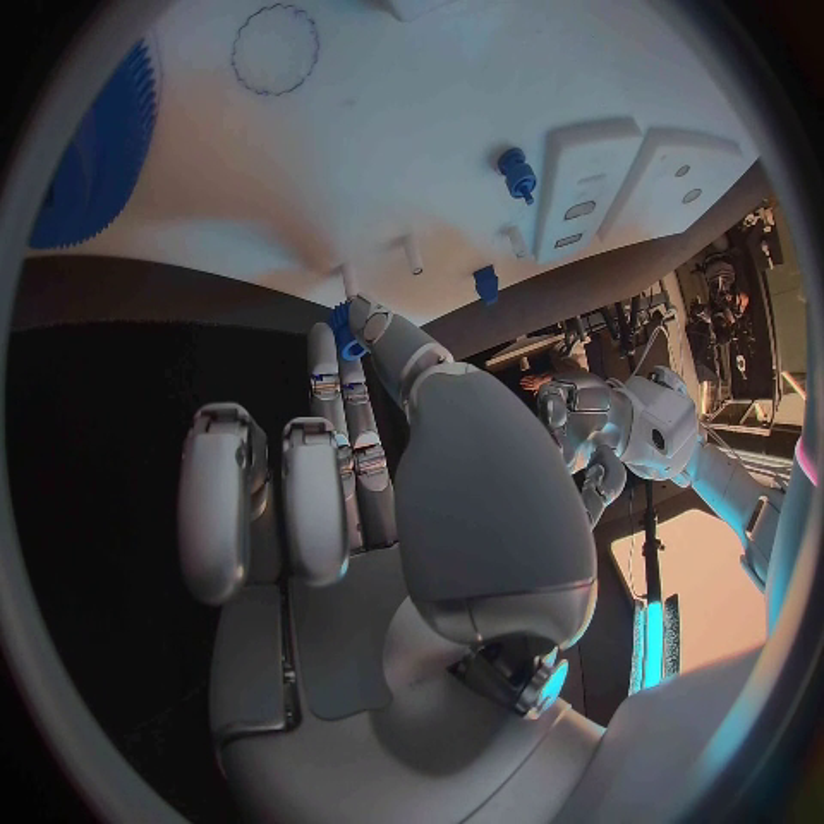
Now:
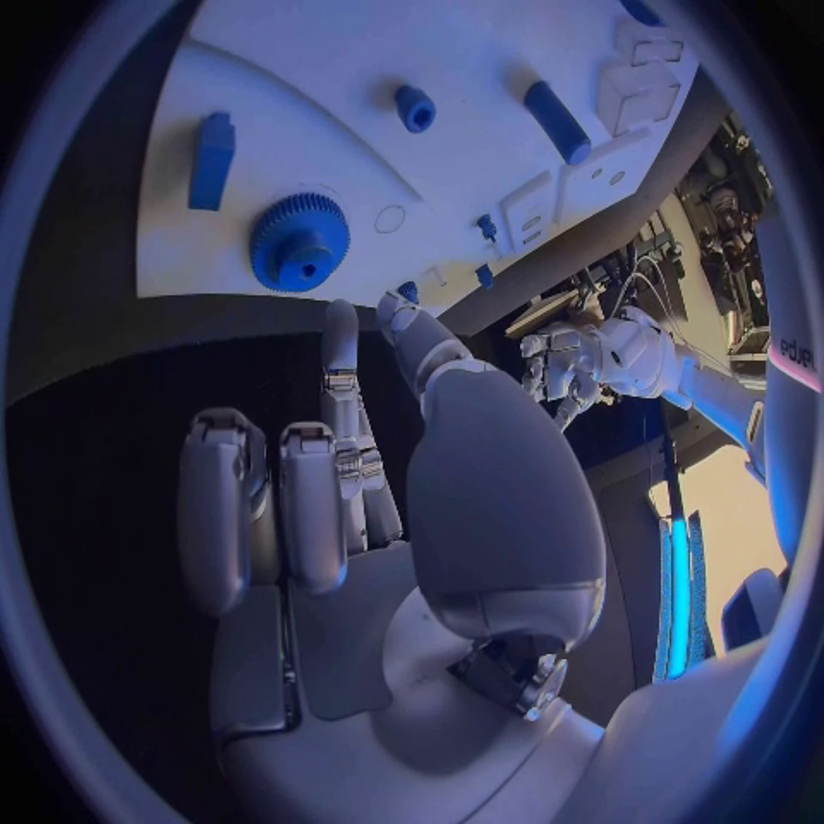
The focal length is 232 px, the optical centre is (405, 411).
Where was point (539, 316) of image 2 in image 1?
[522, 354]
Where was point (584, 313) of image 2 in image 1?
[568, 359]
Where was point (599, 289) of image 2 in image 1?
[586, 338]
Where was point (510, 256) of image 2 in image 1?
[529, 263]
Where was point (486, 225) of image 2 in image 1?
[517, 171]
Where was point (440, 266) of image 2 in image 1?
[417, 240]
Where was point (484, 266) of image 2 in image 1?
[489, 269]
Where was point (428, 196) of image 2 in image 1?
out of view
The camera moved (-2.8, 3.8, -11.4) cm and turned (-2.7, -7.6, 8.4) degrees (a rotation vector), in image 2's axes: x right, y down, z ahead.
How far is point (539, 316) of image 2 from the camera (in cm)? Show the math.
Match in image 1: (522, 354)
Lens distortion: too large to triangulate
Estimated depth: about 151.7 cm
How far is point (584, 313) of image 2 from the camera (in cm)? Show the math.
Match in image 1: (568, 359)
Lens distortion: too large to triangulate
Estimated depth: about 128.3 cm
